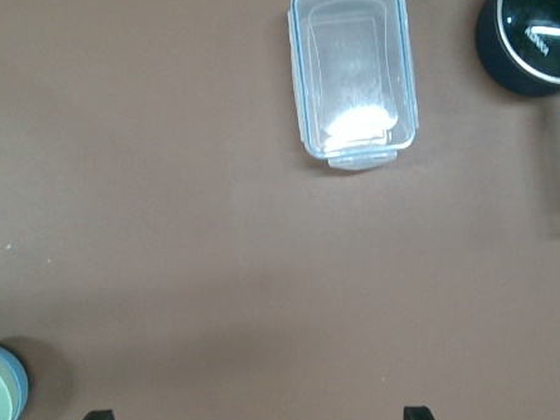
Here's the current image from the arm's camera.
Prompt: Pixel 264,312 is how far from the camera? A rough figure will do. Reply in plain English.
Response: Roughly 26 inches from the viewpoint.

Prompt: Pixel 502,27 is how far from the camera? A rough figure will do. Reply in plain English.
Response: Roughly 22 inches from the viewpoint.

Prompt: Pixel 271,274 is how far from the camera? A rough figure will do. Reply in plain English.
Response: Roughly 26 inches from the viewpoint.

